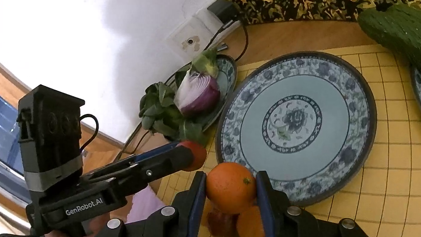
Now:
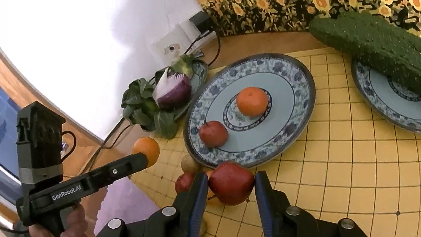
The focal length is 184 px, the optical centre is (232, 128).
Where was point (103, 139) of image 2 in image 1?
[123, 142]
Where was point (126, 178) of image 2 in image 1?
[152, 193]
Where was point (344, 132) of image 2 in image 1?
[403, 158]
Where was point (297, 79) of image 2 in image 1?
[349, 87]
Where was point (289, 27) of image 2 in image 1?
[327, 15]
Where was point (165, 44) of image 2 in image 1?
[182, 37]
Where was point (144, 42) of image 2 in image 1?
[158, 38]
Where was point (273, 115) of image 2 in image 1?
[325, 134]
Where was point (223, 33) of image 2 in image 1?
[248, 21]
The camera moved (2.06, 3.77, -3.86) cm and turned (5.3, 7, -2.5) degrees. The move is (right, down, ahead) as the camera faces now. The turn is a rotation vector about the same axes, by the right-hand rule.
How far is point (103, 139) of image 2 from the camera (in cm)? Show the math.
In image 1: (123, 142)
Lens distortion: too large to triangulate
Depth by eye ≈ 48.9 cm
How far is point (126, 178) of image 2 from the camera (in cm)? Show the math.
In image 1: (152, 193)
Lens distortion: too large to triangulate
Depth by eye ≈ 28.5 cm
